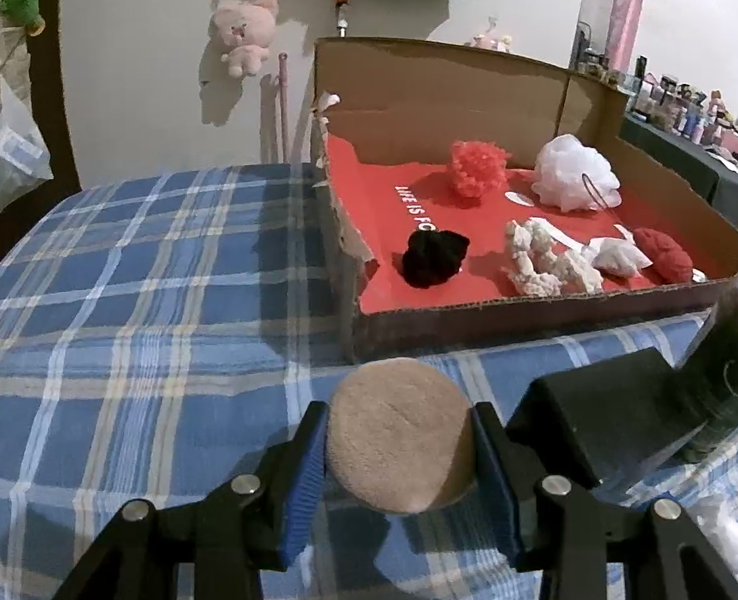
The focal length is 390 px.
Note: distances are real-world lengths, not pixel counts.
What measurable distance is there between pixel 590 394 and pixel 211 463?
15.1cm

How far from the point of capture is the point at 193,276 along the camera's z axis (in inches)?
9.59

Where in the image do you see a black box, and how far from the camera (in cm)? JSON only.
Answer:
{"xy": [601, 413], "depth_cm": 10.1}

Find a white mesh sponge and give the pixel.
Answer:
[576,173]

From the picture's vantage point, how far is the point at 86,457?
5.43 inches

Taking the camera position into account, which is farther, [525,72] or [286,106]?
[286,106]

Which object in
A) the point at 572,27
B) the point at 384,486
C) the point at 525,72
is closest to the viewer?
the point at 384,486

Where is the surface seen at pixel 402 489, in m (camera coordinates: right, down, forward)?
(0.008, 0.051, 0.096)

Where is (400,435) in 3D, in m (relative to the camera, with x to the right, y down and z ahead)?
(0.009, 0.039, 0.106)

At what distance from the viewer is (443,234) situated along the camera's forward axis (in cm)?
23.7

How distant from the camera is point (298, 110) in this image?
1.123 meters

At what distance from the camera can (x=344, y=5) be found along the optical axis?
0.892m

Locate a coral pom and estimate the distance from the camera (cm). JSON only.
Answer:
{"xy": [478, 170], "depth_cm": 31.4}

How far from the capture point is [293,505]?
0.246ft

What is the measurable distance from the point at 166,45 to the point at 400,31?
0.730 metres

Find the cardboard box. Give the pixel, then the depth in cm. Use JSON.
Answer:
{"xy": [462, 66], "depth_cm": 33.7}

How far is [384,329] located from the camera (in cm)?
17.9

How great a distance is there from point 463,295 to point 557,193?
0.196 m

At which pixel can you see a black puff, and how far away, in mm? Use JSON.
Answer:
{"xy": [434, 258], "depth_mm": 230}

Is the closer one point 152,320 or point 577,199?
point 152,320

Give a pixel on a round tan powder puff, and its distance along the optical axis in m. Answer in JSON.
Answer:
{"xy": [396, 435], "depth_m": 0.106}

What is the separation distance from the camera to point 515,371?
0.618ft

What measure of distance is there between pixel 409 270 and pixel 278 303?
8.2cm
